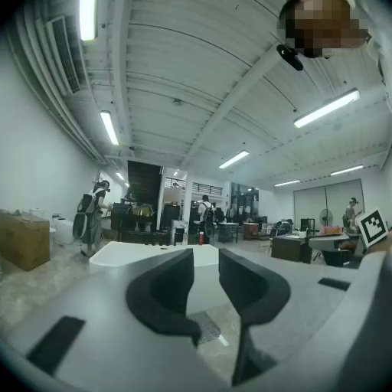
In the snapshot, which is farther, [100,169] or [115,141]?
[100,169]

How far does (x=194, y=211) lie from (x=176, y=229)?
112.2cm

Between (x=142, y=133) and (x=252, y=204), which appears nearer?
(x=142, y=133)

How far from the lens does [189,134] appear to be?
254.7cm

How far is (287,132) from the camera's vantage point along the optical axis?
1.858 m

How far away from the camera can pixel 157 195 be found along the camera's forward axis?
4.391m

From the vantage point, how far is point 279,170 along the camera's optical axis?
3.751 meters

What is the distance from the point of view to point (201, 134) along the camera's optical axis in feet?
7.855

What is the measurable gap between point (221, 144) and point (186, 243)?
8.213 ft

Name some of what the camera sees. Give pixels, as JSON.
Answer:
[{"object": "mat", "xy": [206, 325]}]

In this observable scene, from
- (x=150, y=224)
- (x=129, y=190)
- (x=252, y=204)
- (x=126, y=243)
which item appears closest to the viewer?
(x=126, y=243)

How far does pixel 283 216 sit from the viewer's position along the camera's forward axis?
4805 mm

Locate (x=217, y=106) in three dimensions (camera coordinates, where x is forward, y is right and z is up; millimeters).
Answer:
(1681, 339, 1562)

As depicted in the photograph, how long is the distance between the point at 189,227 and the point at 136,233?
1786 mm

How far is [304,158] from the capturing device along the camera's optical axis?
260.5cm

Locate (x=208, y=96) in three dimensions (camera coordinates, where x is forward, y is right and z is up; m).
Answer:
(1.506, 0.172, 1.607)

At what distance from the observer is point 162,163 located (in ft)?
12.943

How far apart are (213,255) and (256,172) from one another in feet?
13.258
